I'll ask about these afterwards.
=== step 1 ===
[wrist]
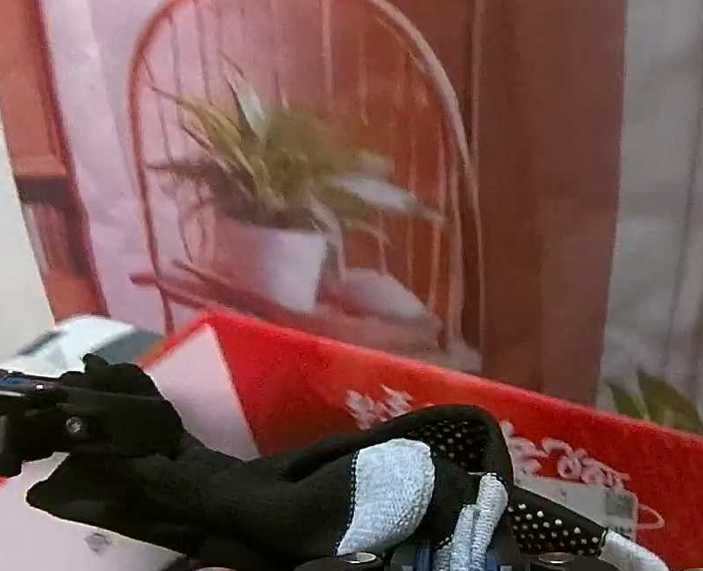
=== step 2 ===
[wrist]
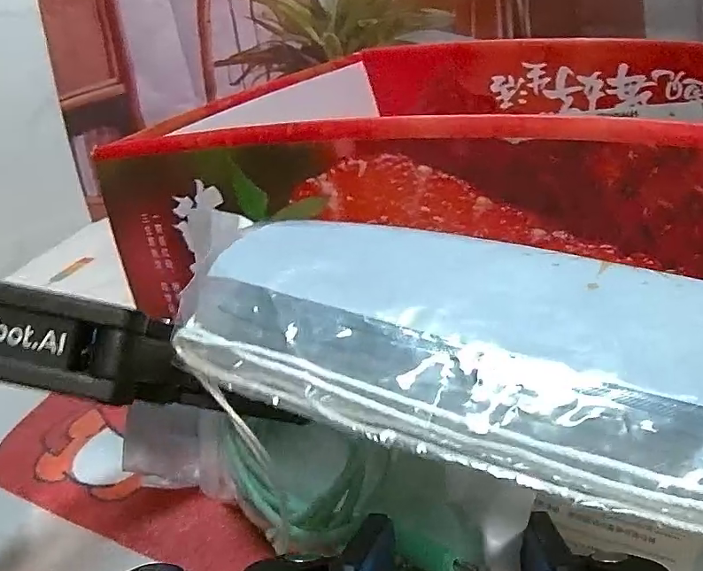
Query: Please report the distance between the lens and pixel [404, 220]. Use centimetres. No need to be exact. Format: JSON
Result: {"result_cm": 20}
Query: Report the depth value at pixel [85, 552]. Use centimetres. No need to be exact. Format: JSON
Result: {"result_cm": 24}
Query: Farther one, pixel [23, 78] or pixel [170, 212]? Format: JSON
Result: {"result": "pixel [23, 78]"}
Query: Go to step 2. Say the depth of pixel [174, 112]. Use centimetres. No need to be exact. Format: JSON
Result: {"result_cm": 91}
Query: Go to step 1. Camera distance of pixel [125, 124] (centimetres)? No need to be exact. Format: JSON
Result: {"result_cm": 75}
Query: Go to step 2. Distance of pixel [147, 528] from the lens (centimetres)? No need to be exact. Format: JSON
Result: {"result_cm": 25}
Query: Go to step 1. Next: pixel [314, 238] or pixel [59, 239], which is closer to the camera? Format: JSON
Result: {"result": "pixel [314, 238]"}
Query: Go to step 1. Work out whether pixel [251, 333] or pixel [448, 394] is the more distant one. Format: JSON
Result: {"result": "pixel [251, 333]"}
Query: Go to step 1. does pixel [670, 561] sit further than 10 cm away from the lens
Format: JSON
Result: {"result": true}
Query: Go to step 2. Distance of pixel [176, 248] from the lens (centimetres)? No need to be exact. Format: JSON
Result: {"result_cm": 26}
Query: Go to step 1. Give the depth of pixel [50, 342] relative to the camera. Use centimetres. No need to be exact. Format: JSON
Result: {"result_cm": 66}
